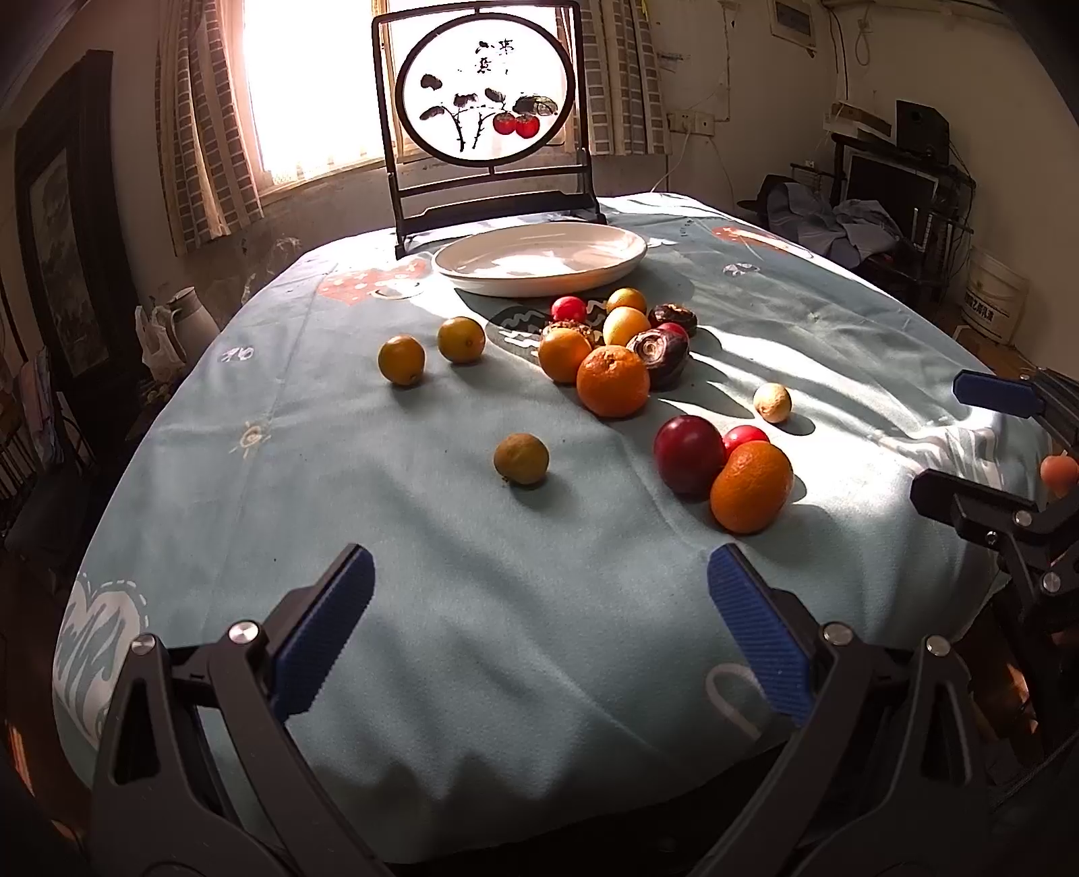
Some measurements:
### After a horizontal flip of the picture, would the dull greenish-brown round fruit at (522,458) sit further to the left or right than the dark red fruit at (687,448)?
right

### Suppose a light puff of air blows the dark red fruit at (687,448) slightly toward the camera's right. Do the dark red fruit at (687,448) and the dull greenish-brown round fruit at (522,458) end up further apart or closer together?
further apart

